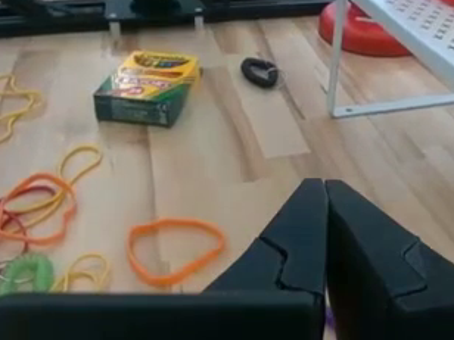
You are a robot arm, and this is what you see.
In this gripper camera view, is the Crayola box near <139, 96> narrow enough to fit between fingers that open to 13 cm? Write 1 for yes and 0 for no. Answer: 1
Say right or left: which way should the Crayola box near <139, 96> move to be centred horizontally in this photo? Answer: right
